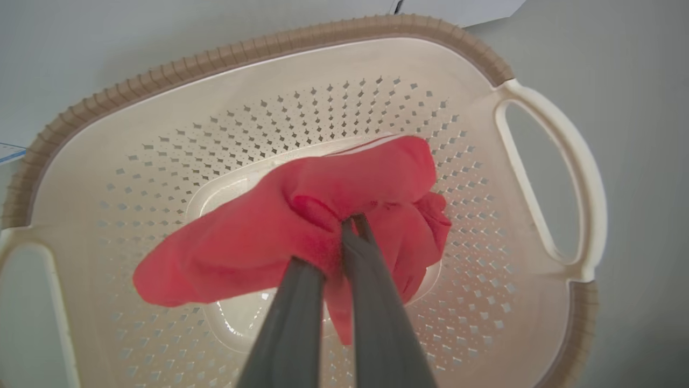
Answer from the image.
the spot at pixel (194,156) vs the spot at pixel (67,256) farther: the spot at pixel (194,156)
which farther the spot at pixel (265,22) vs the spot at pixel (196,80): the spot at pixel (265,22)
est. distance the spot at pixel (86,56) to the spot at pixel (118,191): 4 inches
camera range to the spot at pixel (118,191): 7 inches
range to the spot at pixel (537,241): 6 inches
the spot at pixel (86,56) camera distance: 7 inches
